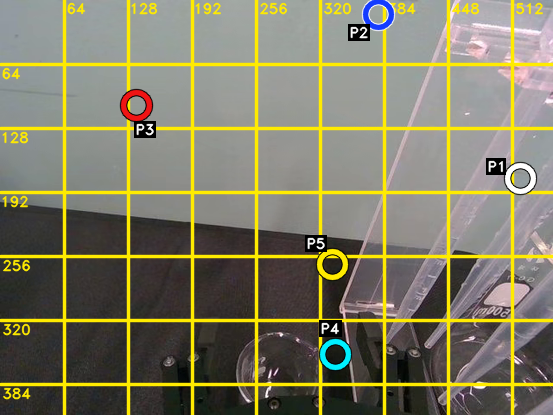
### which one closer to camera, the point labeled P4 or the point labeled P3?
point labeled P4

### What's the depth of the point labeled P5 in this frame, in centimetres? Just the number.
27.2

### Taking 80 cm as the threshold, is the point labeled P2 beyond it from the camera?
No.

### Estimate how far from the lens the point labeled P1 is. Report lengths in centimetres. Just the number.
57.9

